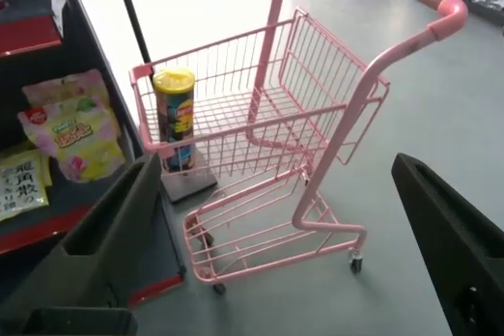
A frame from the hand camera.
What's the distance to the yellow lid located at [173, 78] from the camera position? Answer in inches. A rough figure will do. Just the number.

21

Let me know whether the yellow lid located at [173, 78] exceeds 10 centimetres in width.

no

